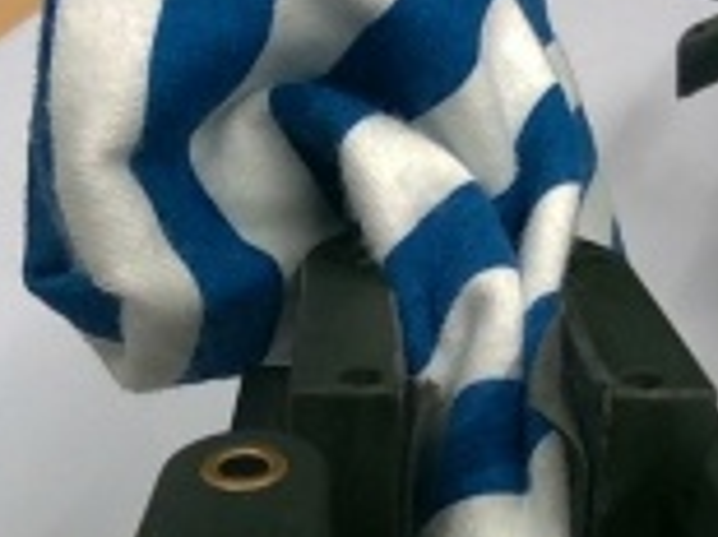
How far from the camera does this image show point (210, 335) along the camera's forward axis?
0.355 ft

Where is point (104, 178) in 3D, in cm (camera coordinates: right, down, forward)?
(-2.5, -0.9, 10.2)

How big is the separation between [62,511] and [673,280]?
23.0 centimetres

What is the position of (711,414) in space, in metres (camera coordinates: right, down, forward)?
(0.029, 0.012, 0.082)

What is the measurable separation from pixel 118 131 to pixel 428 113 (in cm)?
3.3

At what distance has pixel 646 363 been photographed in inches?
3.38

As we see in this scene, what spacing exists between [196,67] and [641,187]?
330mm

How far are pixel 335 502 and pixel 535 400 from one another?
2.5 cm

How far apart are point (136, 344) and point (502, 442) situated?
41 millimetres

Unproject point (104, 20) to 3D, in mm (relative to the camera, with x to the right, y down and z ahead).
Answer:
(-25, -24, 101)

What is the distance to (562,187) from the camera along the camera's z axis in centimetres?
11.9

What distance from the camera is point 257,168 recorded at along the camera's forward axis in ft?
0.36

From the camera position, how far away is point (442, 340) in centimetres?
10.1

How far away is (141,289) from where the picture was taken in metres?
0.10

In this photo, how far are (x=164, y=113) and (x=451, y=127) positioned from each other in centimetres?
3.1

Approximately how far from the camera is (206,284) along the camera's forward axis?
0.10 meters

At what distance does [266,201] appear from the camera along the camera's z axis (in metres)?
0.11

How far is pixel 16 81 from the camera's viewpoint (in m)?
0.42
